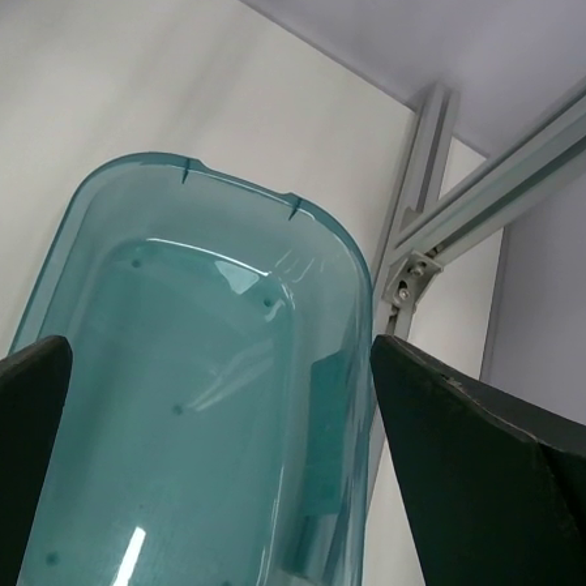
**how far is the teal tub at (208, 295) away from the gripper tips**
About 32.0 cm

